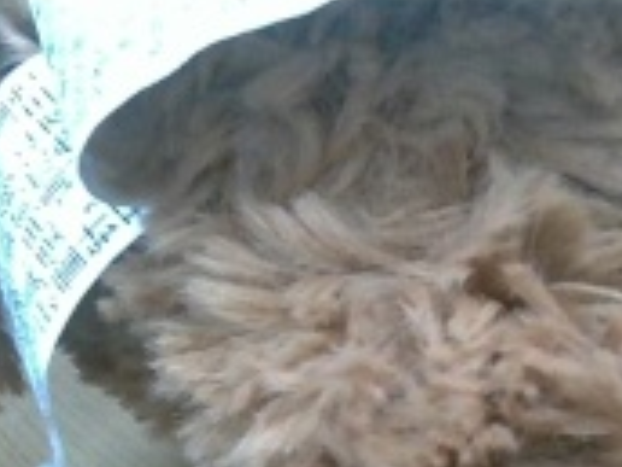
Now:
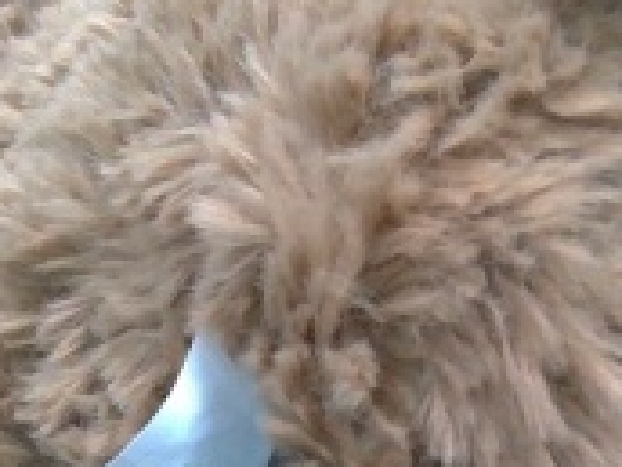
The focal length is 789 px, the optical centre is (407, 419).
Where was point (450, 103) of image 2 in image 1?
out of view
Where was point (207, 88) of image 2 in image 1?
out of view
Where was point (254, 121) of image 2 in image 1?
out of view
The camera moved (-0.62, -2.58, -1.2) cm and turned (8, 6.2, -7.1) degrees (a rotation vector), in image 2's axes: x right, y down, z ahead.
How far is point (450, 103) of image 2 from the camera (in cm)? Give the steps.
In image 1: out of view, so can't triangulate
Depth ≈ 8.0 cm
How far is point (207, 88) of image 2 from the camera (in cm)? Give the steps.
In image 1: out of view, so can't triangulate
Depth ≈ 8.8 cm
